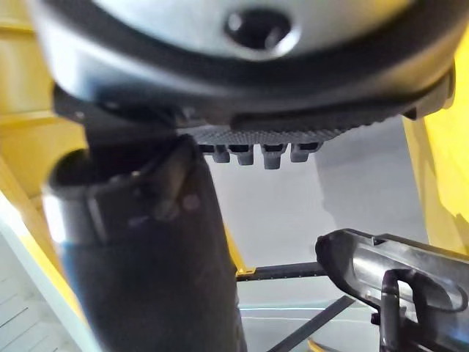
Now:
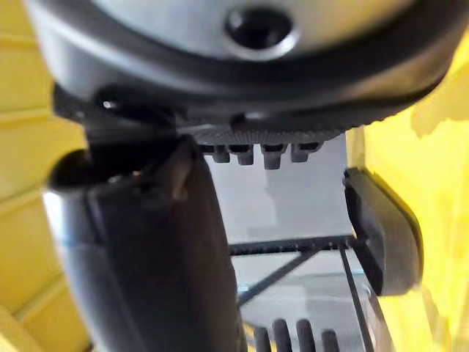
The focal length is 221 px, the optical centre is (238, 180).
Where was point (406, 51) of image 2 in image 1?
on the gripper
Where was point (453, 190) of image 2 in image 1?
out of view
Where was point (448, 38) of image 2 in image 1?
on the gripper
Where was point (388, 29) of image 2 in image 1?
on the gripper
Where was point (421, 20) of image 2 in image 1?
on the gripper
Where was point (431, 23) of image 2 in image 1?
on the gripper
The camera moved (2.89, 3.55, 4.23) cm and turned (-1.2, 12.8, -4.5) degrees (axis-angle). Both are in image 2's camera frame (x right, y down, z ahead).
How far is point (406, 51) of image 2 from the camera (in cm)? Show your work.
Match in image 1: it moves with the camera, so can't triangulate
Estimated depth ~ 5.3 cm
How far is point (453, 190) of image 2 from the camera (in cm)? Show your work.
Match in image 1: out of view, so can't triangulate
Estimated depth ~ 17.1 cm
